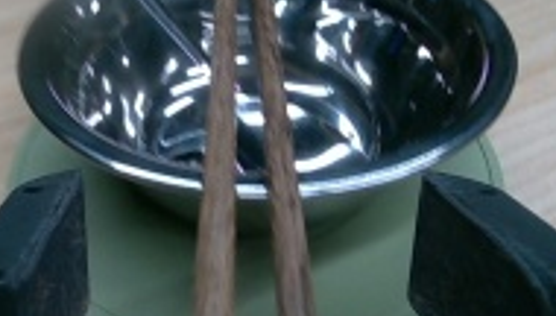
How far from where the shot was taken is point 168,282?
173 millimetres

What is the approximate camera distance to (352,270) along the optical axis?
0.180 m

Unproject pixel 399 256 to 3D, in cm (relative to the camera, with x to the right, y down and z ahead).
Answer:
(3.4, 2.8, 18.5)

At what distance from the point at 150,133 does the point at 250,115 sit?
33 millimetres

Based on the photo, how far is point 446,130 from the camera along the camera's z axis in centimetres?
15.1

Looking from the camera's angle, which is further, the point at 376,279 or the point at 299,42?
the point at 299,42

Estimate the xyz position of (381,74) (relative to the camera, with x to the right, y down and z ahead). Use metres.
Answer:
(0.033, -0.027, 0.215)

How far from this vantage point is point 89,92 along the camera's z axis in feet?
0.617

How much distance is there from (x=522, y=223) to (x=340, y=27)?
0.487ft

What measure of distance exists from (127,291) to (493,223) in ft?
0.368

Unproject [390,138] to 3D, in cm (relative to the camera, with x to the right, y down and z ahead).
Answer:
(3.3, -0.5, 19.9)

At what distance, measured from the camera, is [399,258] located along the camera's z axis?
0.605 ft

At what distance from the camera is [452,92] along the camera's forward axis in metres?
0.185

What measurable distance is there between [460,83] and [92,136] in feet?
0.334

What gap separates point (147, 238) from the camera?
184mm

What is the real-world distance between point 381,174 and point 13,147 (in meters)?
0.140

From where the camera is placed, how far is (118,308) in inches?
6.54

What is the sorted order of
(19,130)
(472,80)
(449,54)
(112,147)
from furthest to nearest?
(19,130)
(449,54)
(472,80)
(112,147)

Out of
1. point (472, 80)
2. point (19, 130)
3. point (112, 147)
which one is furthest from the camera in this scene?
point (19, 130)

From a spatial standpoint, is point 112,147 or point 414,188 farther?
point 414,188

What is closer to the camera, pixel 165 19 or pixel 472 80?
pixel 472 80

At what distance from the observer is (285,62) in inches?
8.89

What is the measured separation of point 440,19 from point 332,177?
0.293 ft
